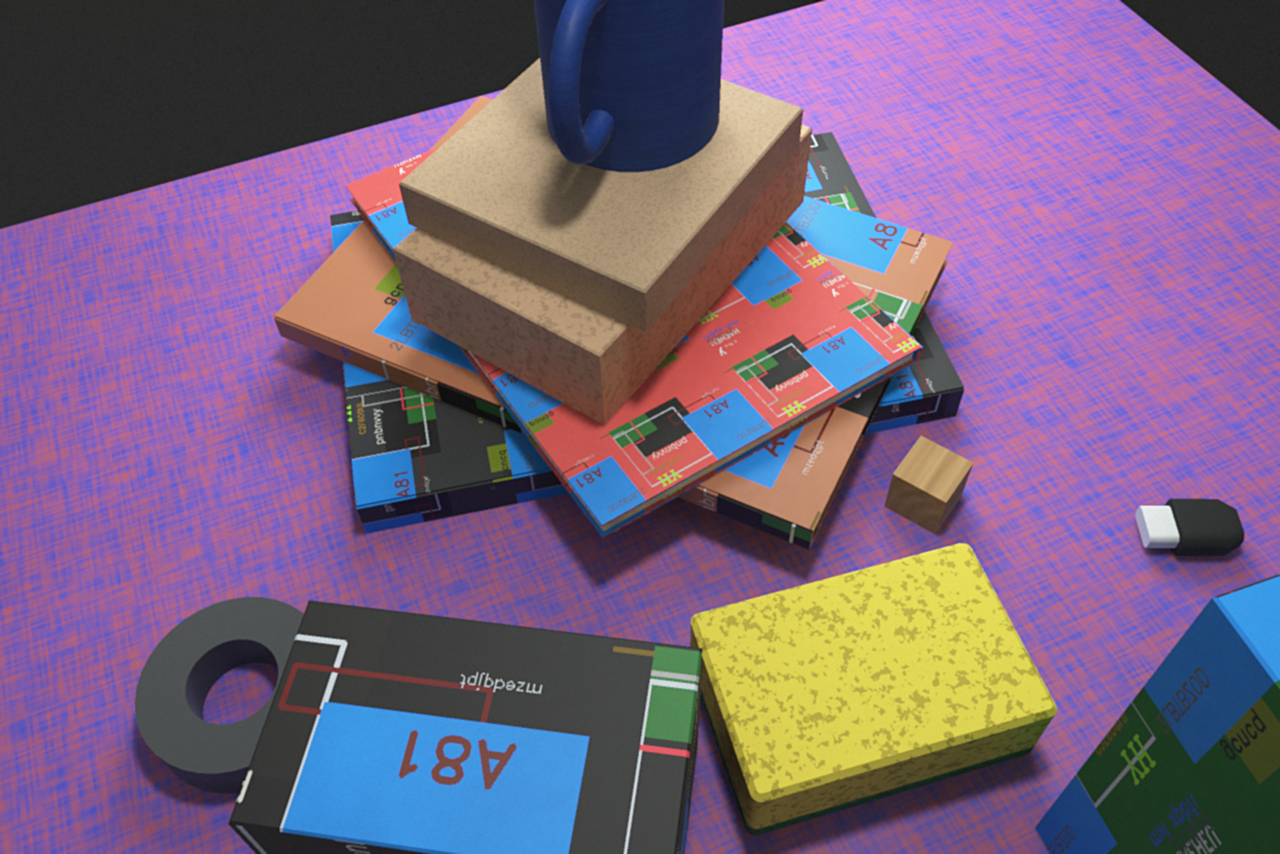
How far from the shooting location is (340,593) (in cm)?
44.0

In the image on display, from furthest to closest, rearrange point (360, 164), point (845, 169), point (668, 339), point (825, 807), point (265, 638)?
1. point (360, 164)
2. point (845, 169)
3. point (668, 339)
4. point (265, 638)
5. point (825, 807)

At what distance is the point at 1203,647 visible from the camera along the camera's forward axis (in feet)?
0.865

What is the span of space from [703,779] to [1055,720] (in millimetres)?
126

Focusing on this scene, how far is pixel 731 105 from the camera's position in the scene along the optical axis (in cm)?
45.1

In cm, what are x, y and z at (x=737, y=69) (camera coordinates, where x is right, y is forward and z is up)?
(5.4, 63.6, 19.9)

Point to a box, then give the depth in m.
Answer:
(592, 211), 0.416 m

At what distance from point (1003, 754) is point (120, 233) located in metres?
0.469

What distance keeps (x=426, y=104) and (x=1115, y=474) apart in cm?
182.8

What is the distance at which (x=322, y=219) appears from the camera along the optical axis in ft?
1.868

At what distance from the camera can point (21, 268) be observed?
0.553 m

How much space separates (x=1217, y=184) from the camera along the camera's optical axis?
1.871 ft

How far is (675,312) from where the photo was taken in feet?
1.452

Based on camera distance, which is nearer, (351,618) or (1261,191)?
(351,618)

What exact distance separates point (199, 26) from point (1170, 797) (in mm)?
2374

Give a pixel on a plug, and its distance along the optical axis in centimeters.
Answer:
(1191, 527), 43.4 centimeters

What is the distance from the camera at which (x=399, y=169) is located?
1.736 feet

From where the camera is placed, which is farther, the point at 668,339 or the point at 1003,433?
the point at 1003,433

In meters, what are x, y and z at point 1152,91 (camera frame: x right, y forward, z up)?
(0.276, 0.616, 0.181)
